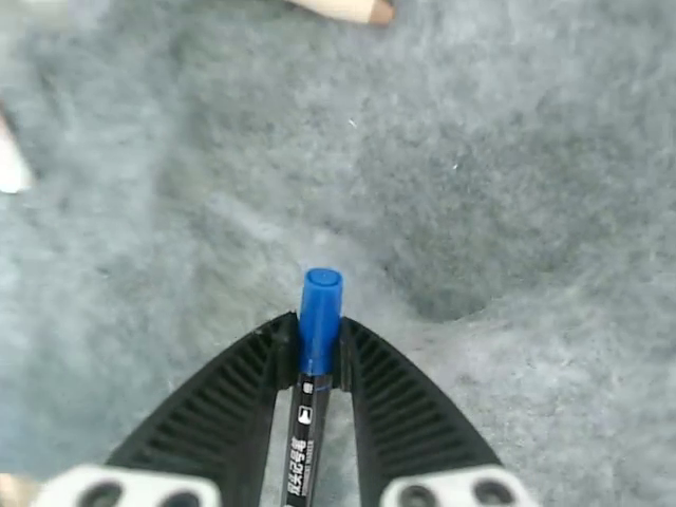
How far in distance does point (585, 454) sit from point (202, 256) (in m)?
0.147

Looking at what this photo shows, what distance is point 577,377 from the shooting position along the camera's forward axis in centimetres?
15.7

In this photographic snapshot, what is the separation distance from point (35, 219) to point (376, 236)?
118 mm

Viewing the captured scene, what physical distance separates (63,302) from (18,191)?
0.041 meters

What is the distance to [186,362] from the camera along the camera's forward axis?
0.172 m

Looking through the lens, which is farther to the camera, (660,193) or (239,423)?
(660,193)

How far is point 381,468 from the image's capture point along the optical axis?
0.084m

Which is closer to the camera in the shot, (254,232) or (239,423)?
(239,423)

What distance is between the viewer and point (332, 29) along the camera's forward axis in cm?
14.1

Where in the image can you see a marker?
(320, 296)

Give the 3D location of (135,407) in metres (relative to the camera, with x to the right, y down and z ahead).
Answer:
(-0.079, 0.057, 0.179)

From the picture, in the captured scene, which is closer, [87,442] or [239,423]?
[239,423]

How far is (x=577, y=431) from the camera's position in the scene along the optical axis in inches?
6.32

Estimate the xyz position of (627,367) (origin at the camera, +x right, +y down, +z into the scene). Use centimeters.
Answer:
(9.0, 3.6, 15.4)

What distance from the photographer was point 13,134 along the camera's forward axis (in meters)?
0.158

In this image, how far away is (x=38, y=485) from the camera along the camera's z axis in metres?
0.191

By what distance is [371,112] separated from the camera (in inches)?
5.73

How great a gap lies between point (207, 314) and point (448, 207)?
0.295ft
